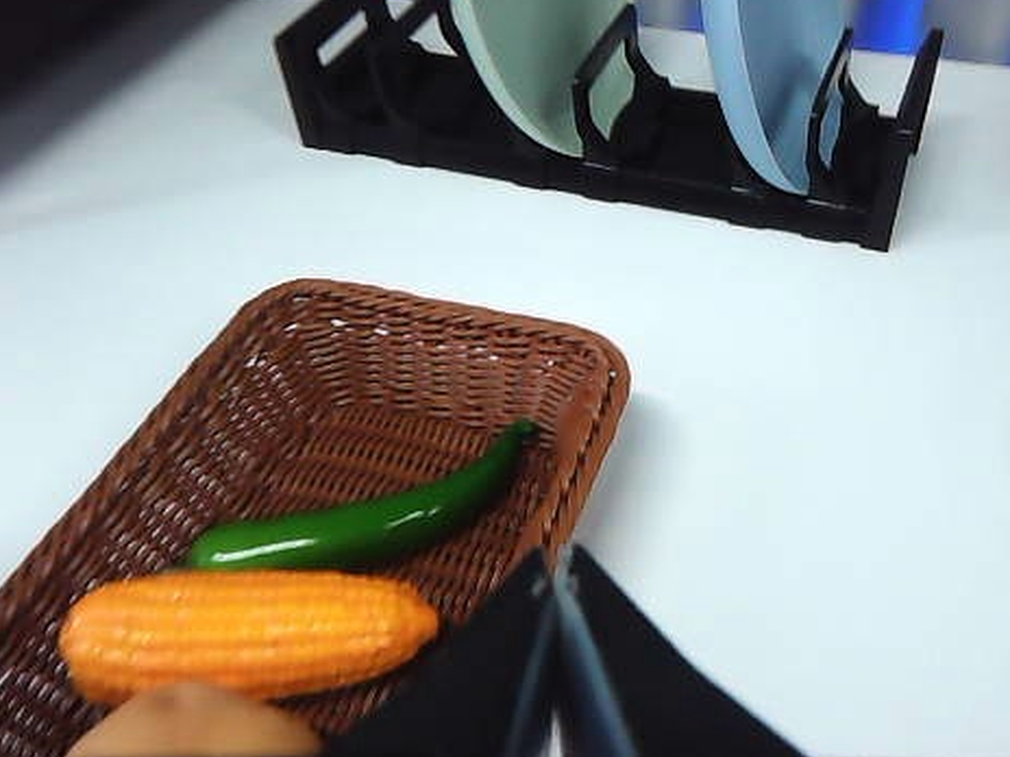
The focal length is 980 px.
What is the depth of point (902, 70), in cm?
72.5
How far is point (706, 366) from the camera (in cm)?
52.3
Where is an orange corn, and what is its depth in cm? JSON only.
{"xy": [247, 634], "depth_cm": 35.8}
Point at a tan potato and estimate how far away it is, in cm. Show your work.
Location: (190, 729)
Opposite edges: (87, 731), (296, 717)
Size in pixels = sqrt((296 - 87)**2 + (731 - 717)**2) = 209 px
Actual size ~ 6.8 cm
Distance from the camera = focal length * actual size / size in pixels = 980 * 6.8 / 209 = 31.9 cm
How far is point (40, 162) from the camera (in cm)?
70.8
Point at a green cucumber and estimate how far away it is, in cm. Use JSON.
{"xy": [366, 525], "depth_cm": 40.6}
